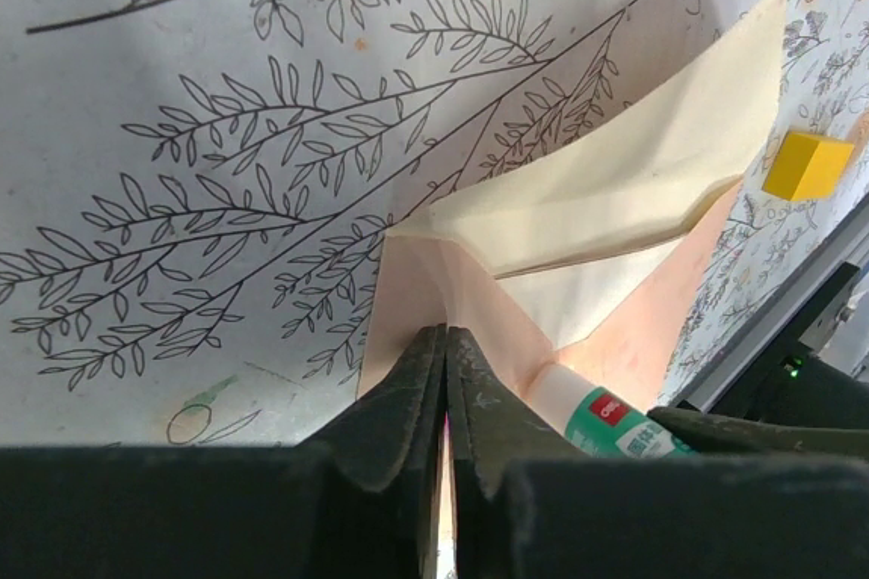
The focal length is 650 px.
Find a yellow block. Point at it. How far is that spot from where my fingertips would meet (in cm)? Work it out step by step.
Where the fingertips would meet: at (441, 341), depth ≈ 14.9 cm
Yellow block: at (809, 162), depth ≈ 24.5 cm
Forward = object depth - fingertip depth = 24.5 - 14.9 = 9.6 cm
Right of the fingertips ≈ 13.8 cm
Down from the fingertips ≈ -5.6 cm
Total distance = √(forward² + right² + down²) = √(9.6² + 13.8² + (-5.6)²) = 17.7 cm
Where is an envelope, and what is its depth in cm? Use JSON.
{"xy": [552, 259], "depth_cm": 16.9}
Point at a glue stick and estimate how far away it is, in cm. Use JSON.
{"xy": [609, 430], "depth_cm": 17.5}
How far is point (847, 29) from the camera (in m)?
0.243
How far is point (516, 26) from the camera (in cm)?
12.5
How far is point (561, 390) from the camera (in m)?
0.186
